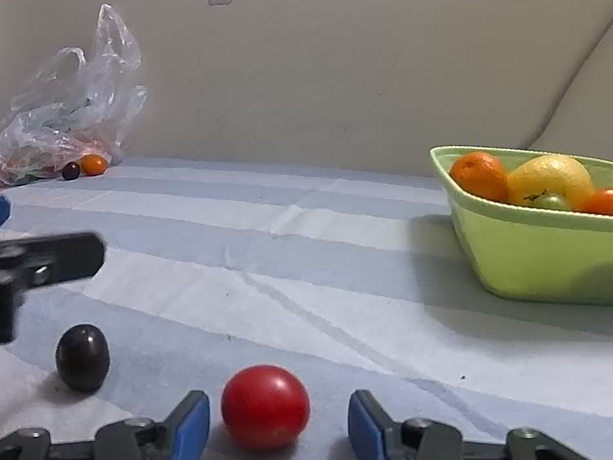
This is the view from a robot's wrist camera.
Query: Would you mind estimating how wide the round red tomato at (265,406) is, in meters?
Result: about 0.027 m
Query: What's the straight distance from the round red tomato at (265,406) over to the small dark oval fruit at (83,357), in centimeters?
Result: about 9.2 cm
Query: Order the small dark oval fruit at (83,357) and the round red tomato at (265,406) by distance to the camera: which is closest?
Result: the round red tomato
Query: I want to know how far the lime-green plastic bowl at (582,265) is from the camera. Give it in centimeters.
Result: about 20.5 cm
